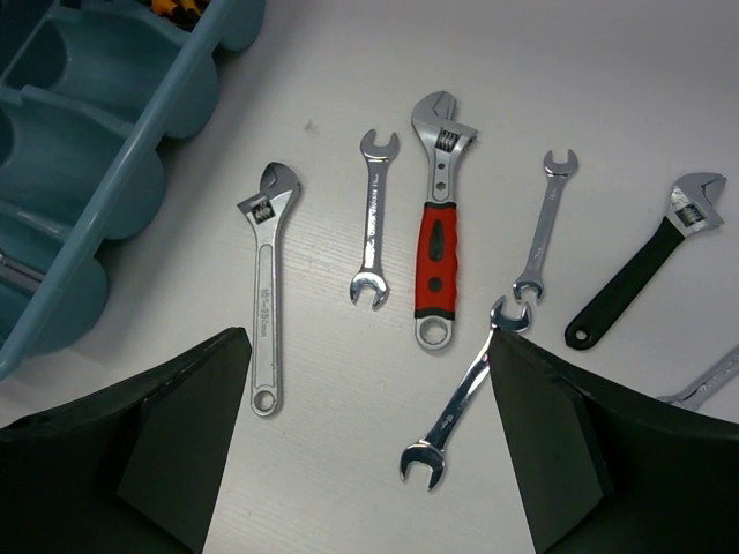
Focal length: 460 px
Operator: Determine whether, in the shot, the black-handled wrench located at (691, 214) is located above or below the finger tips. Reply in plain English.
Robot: The black-handled wrench located at (691, 214) appears above the finger tips in the shot.
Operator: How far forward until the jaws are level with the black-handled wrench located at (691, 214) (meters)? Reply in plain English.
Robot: The fingertips would come level with the black-handled wrench located at (691, 214) after a forward move of 0.196 meters.
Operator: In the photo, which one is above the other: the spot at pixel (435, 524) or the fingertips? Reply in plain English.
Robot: In the photo, the fingertips are above the spot at pixel (435, 524).
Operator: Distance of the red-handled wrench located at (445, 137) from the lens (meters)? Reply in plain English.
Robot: From where the picture was taken, the red-handled wrench located at (445, 137) is about 0.427 meters away.
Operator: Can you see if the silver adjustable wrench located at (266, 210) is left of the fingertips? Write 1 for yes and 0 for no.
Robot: 1
